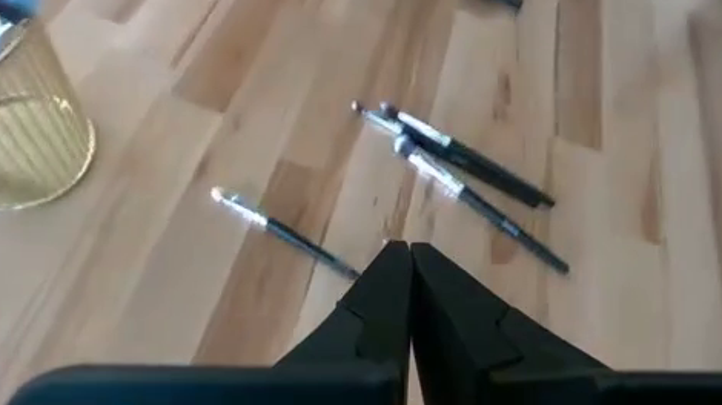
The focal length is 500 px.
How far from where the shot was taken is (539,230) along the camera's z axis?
32.8 cm

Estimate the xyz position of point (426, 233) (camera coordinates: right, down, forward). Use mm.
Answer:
(41, 20, 311)

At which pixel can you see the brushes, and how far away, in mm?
(335,263), 289 mm

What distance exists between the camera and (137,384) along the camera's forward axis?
3.5 centimetres

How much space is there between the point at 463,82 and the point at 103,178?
0.26 metres

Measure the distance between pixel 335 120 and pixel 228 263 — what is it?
0.12 m

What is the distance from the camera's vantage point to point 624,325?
306 mm

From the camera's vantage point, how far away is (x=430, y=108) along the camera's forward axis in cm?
36.0

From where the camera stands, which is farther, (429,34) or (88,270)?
(429,34)

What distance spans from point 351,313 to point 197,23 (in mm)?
341

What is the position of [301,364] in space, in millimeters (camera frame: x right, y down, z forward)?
(-7, 18, 57)

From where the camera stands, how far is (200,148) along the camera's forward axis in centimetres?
31.1

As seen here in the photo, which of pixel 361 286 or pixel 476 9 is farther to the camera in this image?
pixel 476 9

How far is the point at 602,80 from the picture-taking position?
1.339ft

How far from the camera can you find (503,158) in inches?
13.77

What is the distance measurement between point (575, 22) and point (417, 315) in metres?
0.43

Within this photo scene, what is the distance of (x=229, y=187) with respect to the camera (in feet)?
0.99

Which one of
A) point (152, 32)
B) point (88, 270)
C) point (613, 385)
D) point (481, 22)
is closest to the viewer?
point (613, 385)
